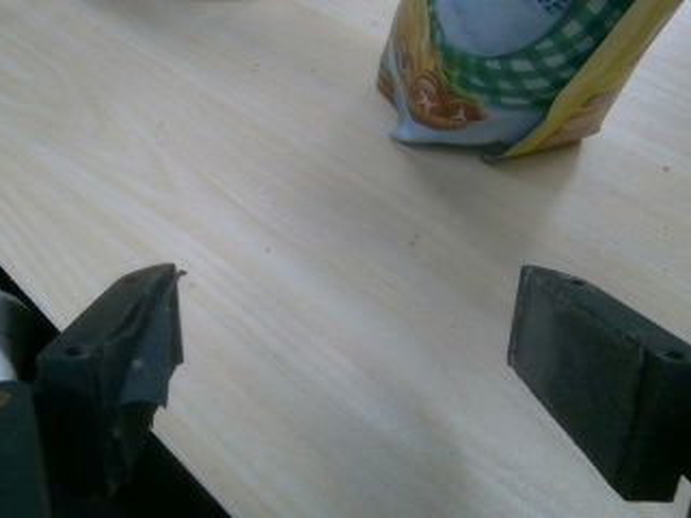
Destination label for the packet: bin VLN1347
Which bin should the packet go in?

Bin VLN1347

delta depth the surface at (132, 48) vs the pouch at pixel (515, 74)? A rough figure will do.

85 millimeters, approximately.

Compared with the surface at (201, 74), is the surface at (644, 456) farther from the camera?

no

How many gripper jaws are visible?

There are two gripper jaws visible.

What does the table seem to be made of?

Light wood or wood laminate

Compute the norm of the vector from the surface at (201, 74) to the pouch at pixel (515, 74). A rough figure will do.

Close to 141 millimeters.

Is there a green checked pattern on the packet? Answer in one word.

Yes

